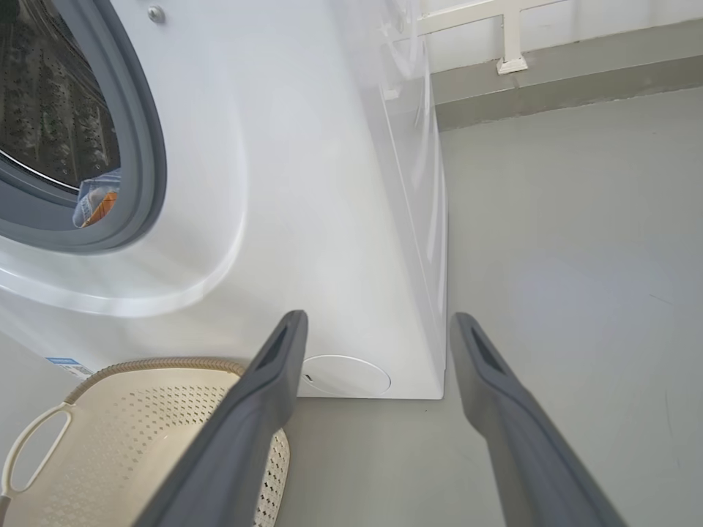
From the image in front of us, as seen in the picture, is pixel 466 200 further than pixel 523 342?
Yes

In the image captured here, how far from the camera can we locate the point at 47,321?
0.442 metres

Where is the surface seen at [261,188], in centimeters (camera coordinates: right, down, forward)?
(-5.8, -4.9, 23.5)

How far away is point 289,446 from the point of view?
0.457m

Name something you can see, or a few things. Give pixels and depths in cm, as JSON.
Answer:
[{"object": "basket", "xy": [119, 395], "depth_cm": 48.9}]

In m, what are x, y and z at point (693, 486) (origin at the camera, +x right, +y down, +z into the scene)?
(0.314, 0.206, 0.299)

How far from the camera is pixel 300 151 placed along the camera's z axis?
21.0 cm

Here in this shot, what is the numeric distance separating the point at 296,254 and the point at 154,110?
132 millimetres

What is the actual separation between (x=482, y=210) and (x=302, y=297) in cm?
46.5

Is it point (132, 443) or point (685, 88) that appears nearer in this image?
point (132, 443)

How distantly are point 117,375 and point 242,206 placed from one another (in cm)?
36.6

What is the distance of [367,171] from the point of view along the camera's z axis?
0.212 m

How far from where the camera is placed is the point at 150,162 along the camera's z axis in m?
0.260

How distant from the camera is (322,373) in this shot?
410 mm

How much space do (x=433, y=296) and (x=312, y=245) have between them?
0.166 meters

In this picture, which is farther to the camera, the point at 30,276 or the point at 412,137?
the point at 30,276

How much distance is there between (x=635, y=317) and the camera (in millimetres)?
428

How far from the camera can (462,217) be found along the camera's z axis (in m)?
0.660
